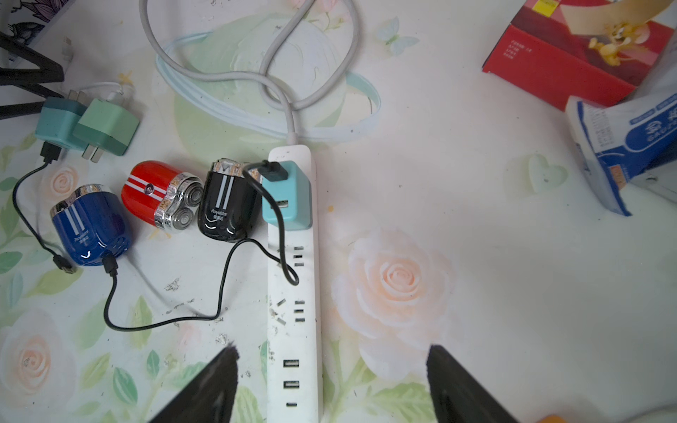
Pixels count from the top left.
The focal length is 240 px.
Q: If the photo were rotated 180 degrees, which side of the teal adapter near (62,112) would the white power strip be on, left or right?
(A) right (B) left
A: (B)
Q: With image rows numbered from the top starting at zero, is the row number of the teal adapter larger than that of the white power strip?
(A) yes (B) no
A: (B)
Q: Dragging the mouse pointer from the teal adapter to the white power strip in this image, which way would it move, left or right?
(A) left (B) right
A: (B)
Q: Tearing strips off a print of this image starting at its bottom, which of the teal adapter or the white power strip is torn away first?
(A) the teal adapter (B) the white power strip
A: (B)
